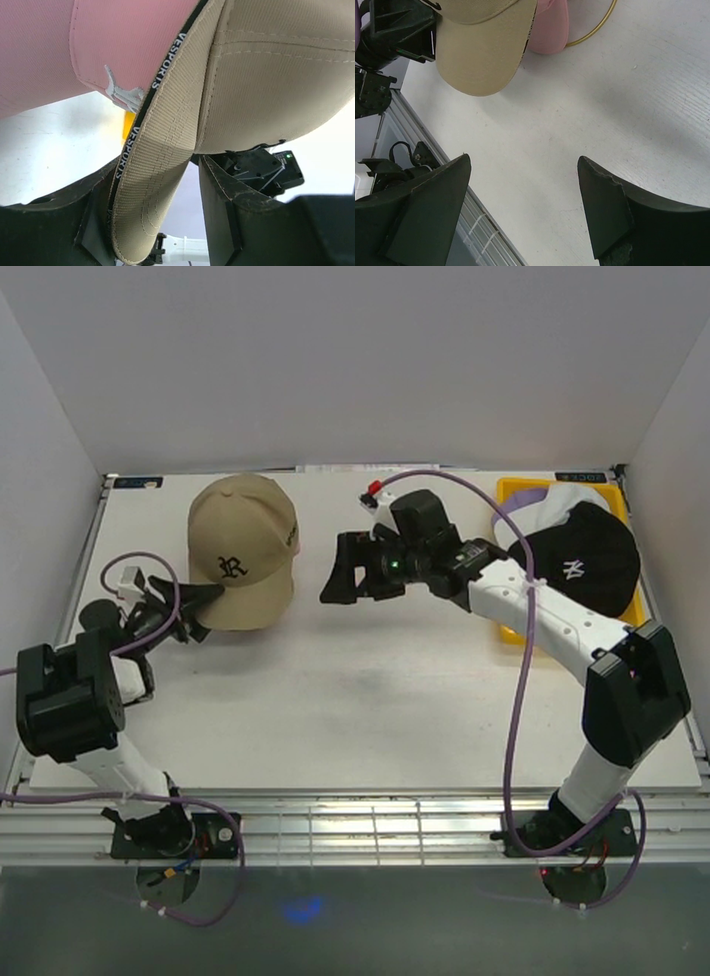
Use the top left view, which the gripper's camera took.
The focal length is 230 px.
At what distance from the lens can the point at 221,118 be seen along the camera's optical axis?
0.366 feet

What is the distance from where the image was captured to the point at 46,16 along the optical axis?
0.384 ft

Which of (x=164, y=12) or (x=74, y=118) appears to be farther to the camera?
(x=74, y=118)

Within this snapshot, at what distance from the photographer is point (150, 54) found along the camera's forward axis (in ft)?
0.389

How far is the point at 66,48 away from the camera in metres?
0.129

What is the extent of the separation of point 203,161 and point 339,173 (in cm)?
110.1

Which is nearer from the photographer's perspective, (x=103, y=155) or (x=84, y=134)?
(x=84, y=134)

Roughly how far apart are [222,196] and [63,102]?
0.262 m

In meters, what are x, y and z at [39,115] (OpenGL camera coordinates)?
(-0.143, 0.018, -0.232)

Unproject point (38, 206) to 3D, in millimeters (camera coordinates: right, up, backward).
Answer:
(-40, -21, -64)

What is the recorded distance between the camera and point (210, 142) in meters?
0.124

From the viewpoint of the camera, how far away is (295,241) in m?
0.037

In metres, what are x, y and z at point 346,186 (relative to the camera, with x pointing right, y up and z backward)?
(0.726, -0.231, -0.985)

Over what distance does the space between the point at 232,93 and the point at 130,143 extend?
5.1 centimetres

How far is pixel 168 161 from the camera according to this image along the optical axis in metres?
0.109

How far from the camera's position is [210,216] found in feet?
0.324

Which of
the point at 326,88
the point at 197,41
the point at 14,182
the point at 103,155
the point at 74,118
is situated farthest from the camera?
the point at 103,155

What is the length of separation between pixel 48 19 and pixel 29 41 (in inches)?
0.66

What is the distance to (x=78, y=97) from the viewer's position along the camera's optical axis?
323 millimetres

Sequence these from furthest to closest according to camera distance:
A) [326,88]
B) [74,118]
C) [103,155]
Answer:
[103,155] > [74,118] > [326,88]

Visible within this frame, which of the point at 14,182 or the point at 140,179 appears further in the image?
the point at 14,182

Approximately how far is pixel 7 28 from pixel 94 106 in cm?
27.8

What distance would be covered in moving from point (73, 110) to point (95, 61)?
0.665 ft
